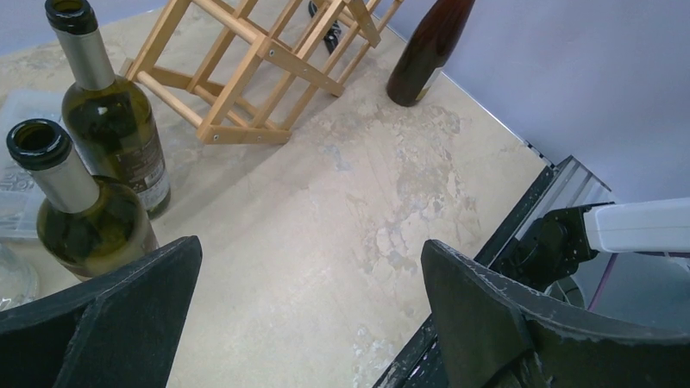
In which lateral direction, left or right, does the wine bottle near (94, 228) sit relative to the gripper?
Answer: Left
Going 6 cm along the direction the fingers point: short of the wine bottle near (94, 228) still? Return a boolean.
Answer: True
